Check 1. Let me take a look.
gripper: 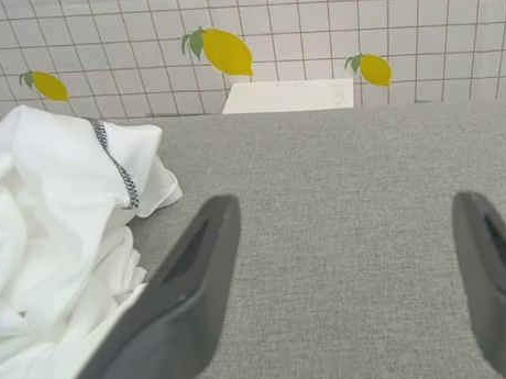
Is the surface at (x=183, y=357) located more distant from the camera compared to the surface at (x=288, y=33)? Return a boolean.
false
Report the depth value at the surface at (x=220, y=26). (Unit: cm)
Looks like 90.9 centimeters.
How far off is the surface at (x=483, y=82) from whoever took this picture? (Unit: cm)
90.5 centimeters or so.
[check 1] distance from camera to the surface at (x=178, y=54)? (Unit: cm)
Estimated at 95.1 centimeters.
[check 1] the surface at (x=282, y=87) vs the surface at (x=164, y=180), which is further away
The farther one is the surface at (x=282, y=87).
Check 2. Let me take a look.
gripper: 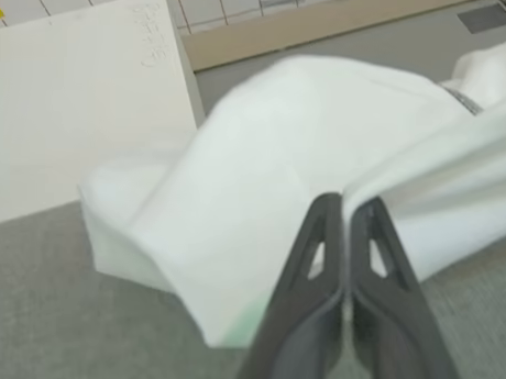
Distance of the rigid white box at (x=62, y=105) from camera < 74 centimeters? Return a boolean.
true
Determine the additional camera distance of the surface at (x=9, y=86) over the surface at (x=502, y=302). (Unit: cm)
It's 44.2 centimeters deeper.
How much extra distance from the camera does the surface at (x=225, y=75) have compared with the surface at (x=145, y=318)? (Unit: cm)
57.4 centimeters farther.
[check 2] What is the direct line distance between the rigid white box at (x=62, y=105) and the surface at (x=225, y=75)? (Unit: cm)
I'd say 25.2 centimeters.
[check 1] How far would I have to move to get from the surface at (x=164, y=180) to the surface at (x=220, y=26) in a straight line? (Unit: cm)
About 62.5 centimeters apart.
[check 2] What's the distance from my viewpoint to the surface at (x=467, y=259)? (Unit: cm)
It's 17.4 centimeters away.
